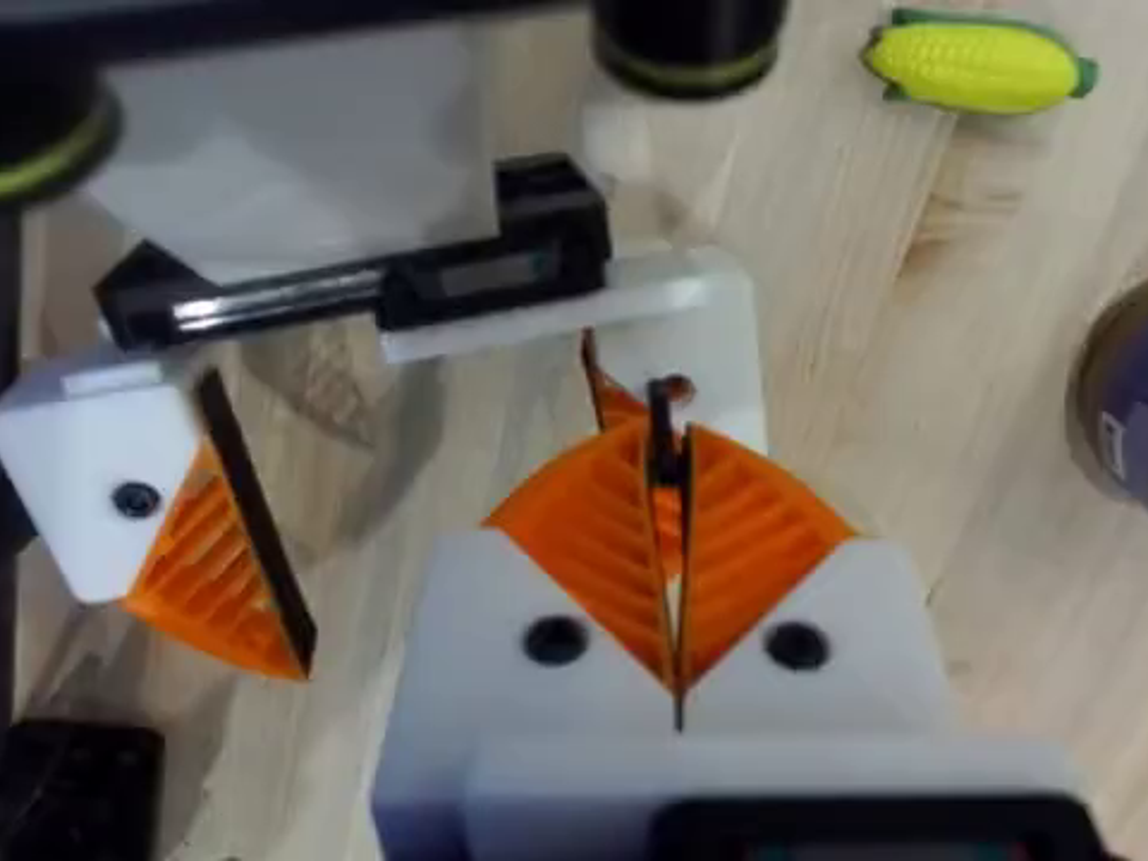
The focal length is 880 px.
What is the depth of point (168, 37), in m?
0.064
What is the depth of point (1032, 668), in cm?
52.0
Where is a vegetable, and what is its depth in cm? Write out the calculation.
Position in the image: (979, 58)
Opposite edges: (862, 50), (1097, 80)
Apparent size = sqrt((1097 - 862)^2 + (80 - 50)^2) = 237 px
Physical size ≈ 9.4 cm
Distance = focal length * physical size / apparent size = 880 * 9.4 / 237 = 34.9 cm
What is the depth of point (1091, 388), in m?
0.427
